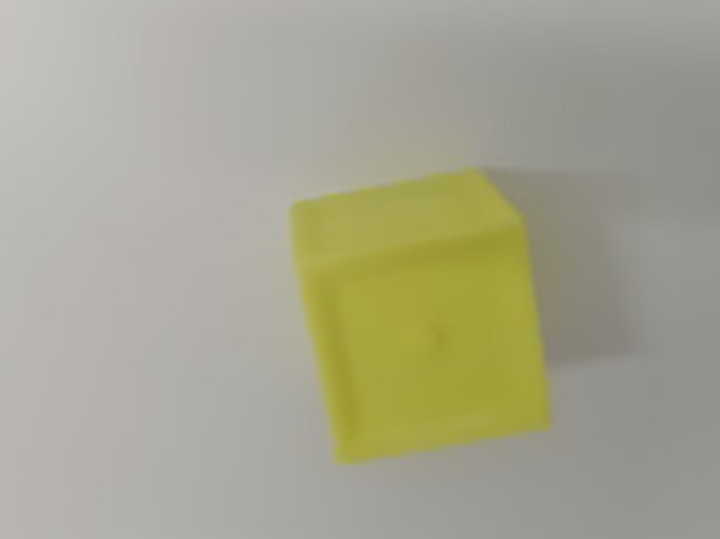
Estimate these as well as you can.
the spot at (5,375) camera distance ... 0.319 metres.
distance from camera to the spot at (692,53) ... 0.304 metres.
the spot at (124,238) camera distance ... 0.309 metres.
depth reading for the spot at (117,223) ... 0.308 metres.
the spot at (221,210) camera range ... 0.309 metres.
the spot at (234,243) distance from viewpoint ... 0.312 metres.
the spot at (507,522) z distance from camera ... 0.342 metres.
distance from the spot at (507,522) to the spot at (117,223) ... 0.147 metres.
